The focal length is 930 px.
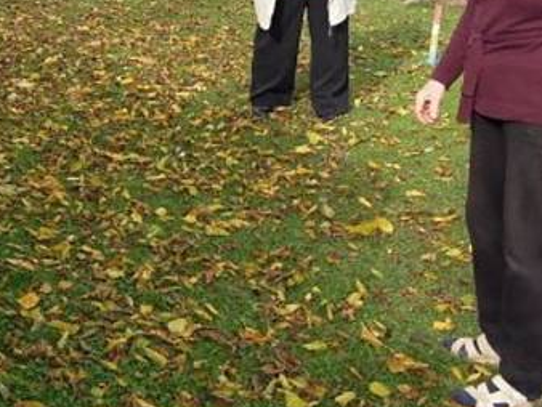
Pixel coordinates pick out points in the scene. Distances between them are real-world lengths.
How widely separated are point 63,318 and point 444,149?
363 cm

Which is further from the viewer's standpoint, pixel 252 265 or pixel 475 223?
pixel 252 265

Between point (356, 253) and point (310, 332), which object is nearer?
point (310, 332)

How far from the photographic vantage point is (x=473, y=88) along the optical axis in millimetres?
3758

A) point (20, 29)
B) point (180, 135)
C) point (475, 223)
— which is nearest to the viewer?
point (475, 223)

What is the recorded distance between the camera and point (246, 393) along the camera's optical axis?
4.14 metres

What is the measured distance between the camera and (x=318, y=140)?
7.18m

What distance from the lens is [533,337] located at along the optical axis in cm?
392

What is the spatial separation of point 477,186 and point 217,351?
1.41 meters

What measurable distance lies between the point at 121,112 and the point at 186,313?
10.5 ft

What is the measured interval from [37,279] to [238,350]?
3.78 ft

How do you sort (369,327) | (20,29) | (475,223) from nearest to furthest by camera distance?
(475,223) < (369,327) < (20,29)

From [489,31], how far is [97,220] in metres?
2.81

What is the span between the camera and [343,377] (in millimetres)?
4336

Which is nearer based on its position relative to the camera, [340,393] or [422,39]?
[340,393]

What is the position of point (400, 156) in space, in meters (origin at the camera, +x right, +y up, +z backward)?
(0.93, 0.35, -7.00)

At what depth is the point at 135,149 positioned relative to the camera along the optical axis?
6775mm

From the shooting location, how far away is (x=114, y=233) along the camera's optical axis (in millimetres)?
5439

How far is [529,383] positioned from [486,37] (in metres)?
1.43

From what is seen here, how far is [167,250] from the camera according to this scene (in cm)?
531

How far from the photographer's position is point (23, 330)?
4.37 metres

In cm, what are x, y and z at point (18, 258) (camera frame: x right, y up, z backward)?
(-137, -31, -499)

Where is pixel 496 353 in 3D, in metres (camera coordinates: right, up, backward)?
(0.98, -0.65, -4.39)
